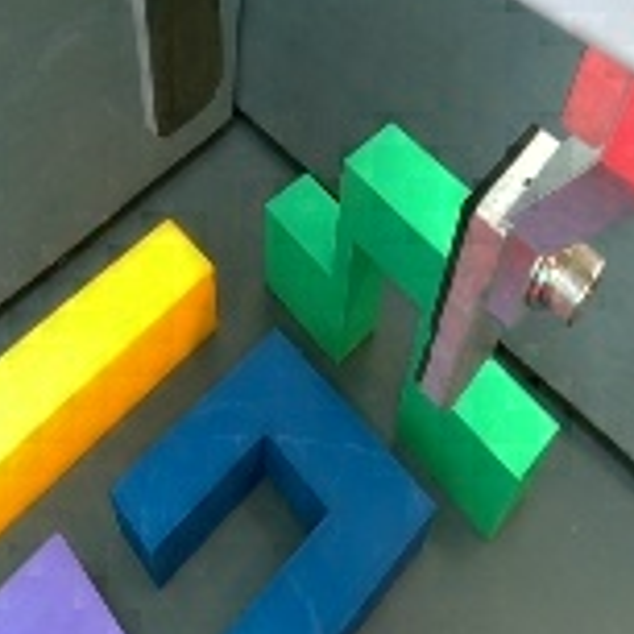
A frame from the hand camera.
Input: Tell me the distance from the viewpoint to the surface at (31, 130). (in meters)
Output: 0.349 meters
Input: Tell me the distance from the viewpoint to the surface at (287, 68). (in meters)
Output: 0.419 meters
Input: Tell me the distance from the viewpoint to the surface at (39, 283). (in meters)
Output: 0.361 meters
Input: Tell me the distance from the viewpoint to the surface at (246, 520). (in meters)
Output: 0.301 meters
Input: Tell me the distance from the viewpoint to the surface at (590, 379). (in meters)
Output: 0.335 meters
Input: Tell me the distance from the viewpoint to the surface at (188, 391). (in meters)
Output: 0.333 meters
